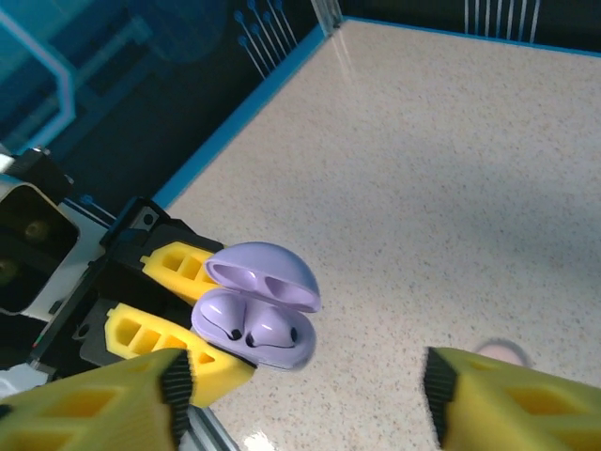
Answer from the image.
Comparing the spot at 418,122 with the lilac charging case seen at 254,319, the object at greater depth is the spot at 418,122.
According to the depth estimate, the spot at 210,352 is 14.2 cm from the camera.
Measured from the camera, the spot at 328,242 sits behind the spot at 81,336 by 36.6 cm.
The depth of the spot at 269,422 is 43.2 cm.
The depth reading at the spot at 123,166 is 68.9 cm.
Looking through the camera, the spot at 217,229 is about 62.2 cm away.
